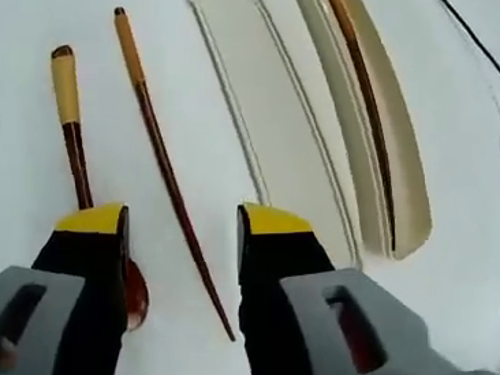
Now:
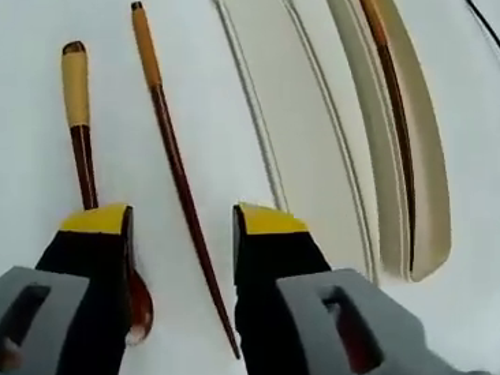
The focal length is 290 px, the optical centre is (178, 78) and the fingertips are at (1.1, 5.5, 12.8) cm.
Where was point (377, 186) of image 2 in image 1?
[354, 174]
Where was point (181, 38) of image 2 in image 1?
[160, 40]
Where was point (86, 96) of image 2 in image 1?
[76, 95]
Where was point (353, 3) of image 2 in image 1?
[322, 2]
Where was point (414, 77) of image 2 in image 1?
[384, 70]
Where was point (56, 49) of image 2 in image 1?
[45, 54]
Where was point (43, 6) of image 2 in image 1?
[30, 13]
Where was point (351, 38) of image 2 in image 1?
[321, 36]
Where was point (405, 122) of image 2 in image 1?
[377, 114]
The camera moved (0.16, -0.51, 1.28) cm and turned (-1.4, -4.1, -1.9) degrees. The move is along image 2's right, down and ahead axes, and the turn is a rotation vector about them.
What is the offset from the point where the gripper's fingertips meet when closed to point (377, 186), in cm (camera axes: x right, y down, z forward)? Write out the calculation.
Same point in image 1: (354, 174)
Lens distortion: too large to triangulate
Estimated depth ~ 14.4 cm
Right of the camera ~ 12.8 cm
Down from the camera ~ 6.9 cm
From the fingertips = (right, down, depth) - fingertips = (12.8, 6.9, 14.4) - (1.1, 5.5, 12.8) = (11.7, 1.4, 1.6) cm
Is that point where the fingertips would close? no
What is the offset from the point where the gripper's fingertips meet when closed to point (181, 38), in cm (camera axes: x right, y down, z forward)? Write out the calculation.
Same point in image 1: (160, 40)
Lens distortion: small
Corrected for the turn = (160, 40) rotated by (1.4, 4.1, 1.9) degrees = (182, 33)
Disparity in y = 33 - 38 = -5 px, too small to triangulate
Estimated depth ~ 18.2 cm
Right of the camera = (x - centre x) * depth / focal length = (181 - 178) * 18.2 / 290 = 0.2 cm
Down from the camera = (y - centre y) * depth / focal length = (38 - 78) * 18.2 / 290 = -2.5 cm
From the fingertips = (right, down, depth) - fingertips = (0.2, -2.5, 18.2) - (1.1, 5.5, 12.8) = (-0.9, -8.0, 5.4) cm
Is that point where the fingertips would close? no
